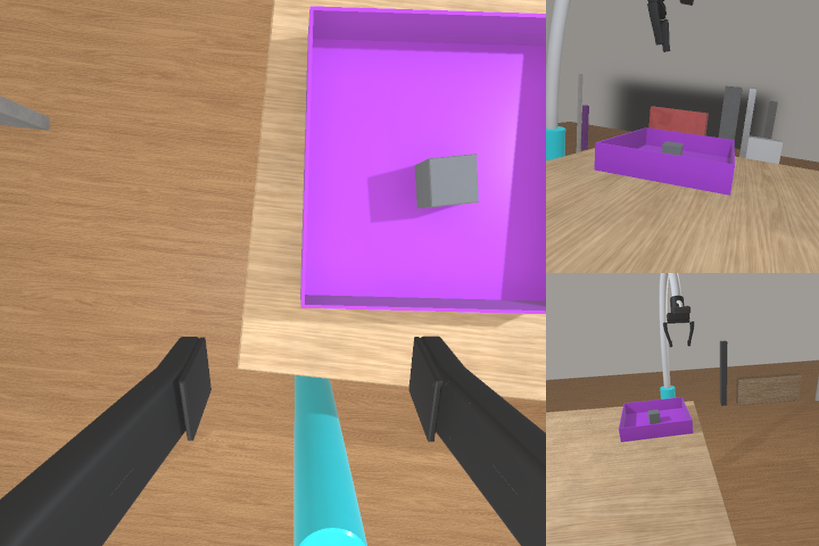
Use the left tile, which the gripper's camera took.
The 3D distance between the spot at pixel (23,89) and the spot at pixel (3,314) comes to 0.71 m.
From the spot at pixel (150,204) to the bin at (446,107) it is 1.03 m.
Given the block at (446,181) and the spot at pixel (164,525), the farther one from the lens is the spot at pixel (164,525).
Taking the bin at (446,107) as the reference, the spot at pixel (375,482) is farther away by 0.93 m.
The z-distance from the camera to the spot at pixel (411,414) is 1.30 m.
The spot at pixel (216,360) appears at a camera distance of 1.31 m.
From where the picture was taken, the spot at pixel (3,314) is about 1.33 m away.
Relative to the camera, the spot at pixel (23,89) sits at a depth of 1.24 m.
